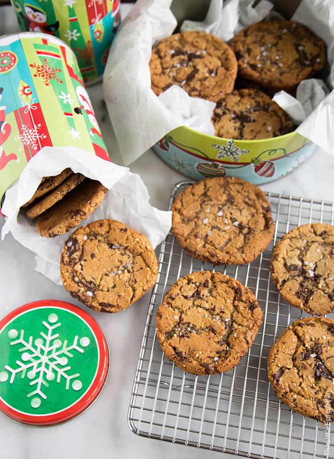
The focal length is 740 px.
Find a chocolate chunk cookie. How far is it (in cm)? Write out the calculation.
Location: (208, 322)
Edge pixels: (166, 356), (248, 289)
Apparent size = √((248 − 166)² + (356 − 289)²) = 106 px
Physical size ≈ 9.8 cm
Depth = focal length × physical size ÷ apparent size = 740 × 9.8 ÷ 106 = 68.4 cm
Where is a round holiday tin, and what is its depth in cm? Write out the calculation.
Location: (232, 155)
Edge pixels: (153, 149), (307, 156)
Apparent size = √((307 − 153)² + (156 − 149)²) = 154 px
Physical size ≈ 15.2 cm
Depth = focal length × physical size ÷ apparent size = 740 × 15.2 ÷ 154 = 73.0 cm
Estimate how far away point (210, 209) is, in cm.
73.5
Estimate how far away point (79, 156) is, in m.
0.638
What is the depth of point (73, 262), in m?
0.709
